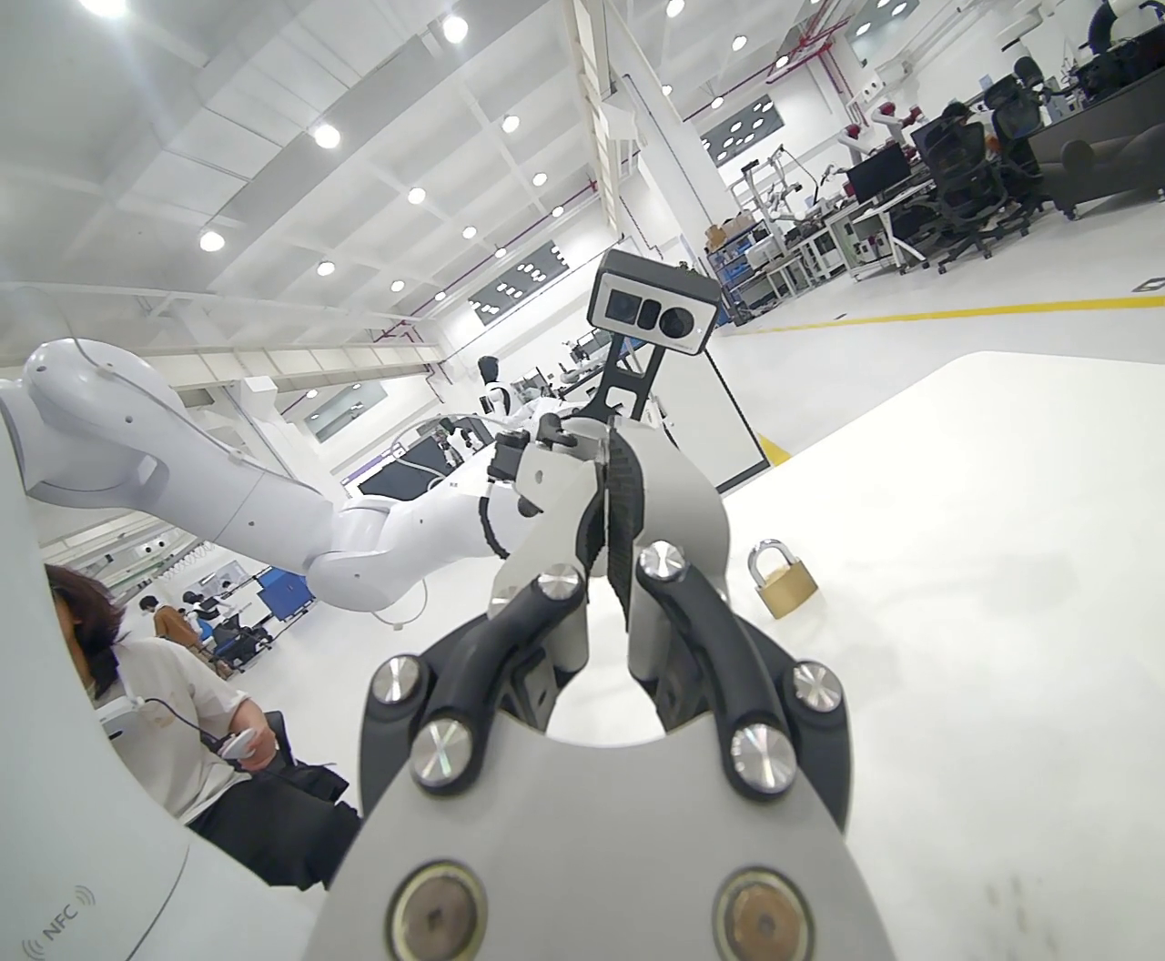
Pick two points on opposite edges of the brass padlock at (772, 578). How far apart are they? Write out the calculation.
Real size: about 4.3 cm
Edge pixels: (757, 589), (800, 560)
Size in the image = sqrt((800 - 757)^2 + (589 - 560)^2) = 52 px
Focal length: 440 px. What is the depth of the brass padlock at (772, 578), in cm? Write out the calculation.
Depth = focal length * real size / size in the image = 440 * 4.3 / 52 = 36.4 cm
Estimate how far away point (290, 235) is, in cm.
446.1
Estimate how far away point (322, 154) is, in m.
3.78
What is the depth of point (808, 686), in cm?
7.0
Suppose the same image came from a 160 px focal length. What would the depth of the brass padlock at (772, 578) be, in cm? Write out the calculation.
Depth = focal length * real size / size in the image = 160 * 4.3 / 52 = 13.2 cm
